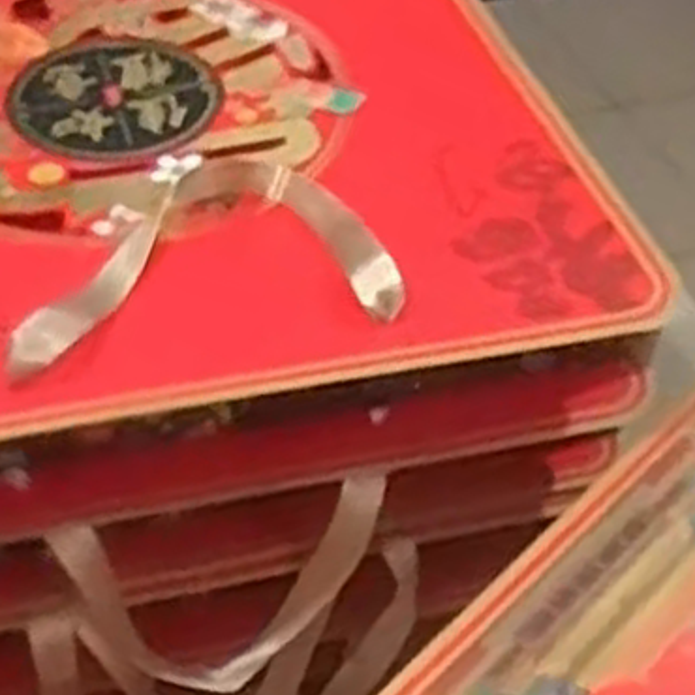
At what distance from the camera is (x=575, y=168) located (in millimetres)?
675

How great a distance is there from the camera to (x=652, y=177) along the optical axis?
2.319 meters

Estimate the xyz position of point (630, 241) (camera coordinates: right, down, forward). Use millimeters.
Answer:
(128, -48, 642)

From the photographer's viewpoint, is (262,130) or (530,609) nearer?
(530,609)

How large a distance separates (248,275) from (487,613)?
0.183 metres

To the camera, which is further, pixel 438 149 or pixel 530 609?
pixel 438 149

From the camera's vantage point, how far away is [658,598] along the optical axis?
58.2 cm

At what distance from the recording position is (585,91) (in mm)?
2403

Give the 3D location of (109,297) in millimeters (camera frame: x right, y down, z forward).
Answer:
(-104, -22, 598)

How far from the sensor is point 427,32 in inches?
29.94

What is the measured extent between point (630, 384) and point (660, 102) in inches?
69.58

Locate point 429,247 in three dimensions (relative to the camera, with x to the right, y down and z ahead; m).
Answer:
(0.036, -0.045, 0.632)

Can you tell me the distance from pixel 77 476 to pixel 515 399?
206mm

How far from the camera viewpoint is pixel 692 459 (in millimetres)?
631

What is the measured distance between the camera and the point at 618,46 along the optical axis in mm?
2407

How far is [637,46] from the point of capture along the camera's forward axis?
2.387 metres

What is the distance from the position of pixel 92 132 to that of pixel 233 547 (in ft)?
0.730

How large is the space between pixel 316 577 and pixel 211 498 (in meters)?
0.064

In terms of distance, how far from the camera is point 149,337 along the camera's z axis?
1.944 feet
